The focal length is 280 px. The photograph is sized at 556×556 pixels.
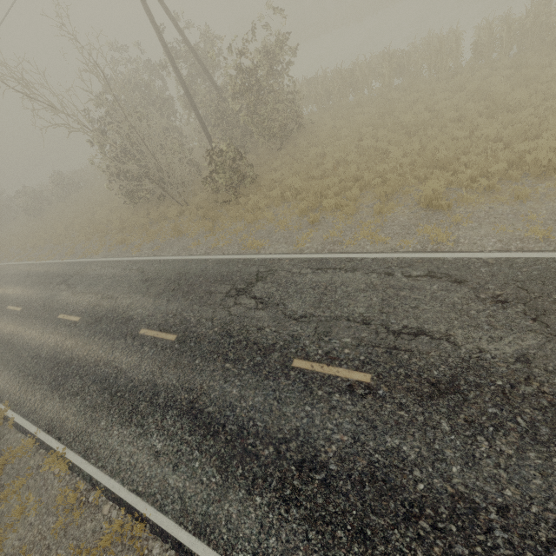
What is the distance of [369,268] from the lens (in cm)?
767

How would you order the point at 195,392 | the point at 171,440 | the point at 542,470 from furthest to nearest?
the point at 195,392 > the point at 171,440 > the point at 542,470

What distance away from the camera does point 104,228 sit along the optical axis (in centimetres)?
1770

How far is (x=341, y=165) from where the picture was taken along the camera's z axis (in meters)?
12.4

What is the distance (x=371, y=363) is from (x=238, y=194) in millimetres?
10651

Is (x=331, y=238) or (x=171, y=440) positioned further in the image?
(x=331, y=238)

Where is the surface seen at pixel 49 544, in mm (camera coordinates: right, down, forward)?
(-5034, 5878, 6137)

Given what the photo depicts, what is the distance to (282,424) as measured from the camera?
18.7 feet

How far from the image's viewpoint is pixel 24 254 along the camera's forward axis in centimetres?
2177

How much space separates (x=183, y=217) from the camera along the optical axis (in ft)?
49.9

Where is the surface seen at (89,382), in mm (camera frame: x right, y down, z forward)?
(-5930, 3301, 8766)

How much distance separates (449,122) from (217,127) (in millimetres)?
13044

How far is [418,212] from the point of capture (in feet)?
28.6

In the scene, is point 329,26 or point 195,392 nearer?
point 195,392

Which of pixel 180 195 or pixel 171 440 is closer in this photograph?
pixel 171 440

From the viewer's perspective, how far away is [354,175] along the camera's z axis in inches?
444

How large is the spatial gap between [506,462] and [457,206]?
21.8 feet

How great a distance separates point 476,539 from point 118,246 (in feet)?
58.2

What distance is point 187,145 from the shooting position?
2430cm

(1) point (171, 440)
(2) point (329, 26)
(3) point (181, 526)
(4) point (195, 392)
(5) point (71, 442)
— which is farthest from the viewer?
(2) point (329, 26)

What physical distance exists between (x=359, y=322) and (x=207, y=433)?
4.28 m
